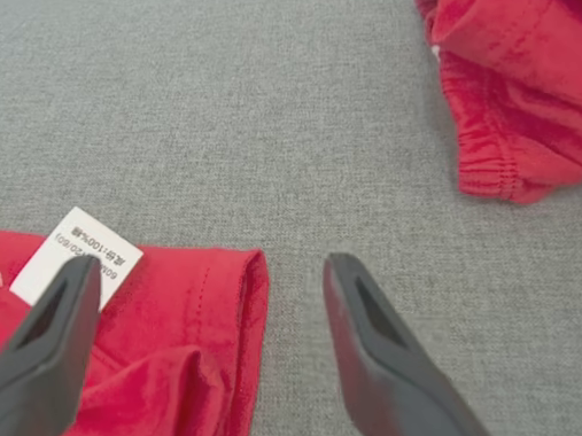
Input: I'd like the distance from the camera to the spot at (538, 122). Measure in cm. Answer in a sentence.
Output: The spot at (538, 122) sits 18.0 centimeters from the camera.
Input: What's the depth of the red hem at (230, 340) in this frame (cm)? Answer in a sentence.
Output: Measured from the camera, the red hem at (230, 340) is 15.7 centimeters away.
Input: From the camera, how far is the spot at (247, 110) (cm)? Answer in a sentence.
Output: Relative to the camera, the spot at (247, 110) sits at a depth of 22.9 centimeters.
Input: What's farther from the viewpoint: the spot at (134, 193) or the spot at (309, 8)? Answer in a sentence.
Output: Of the spot at (134, 193) and the spot at (309, 8), the more remote from the camera is the spot at (309, 8).
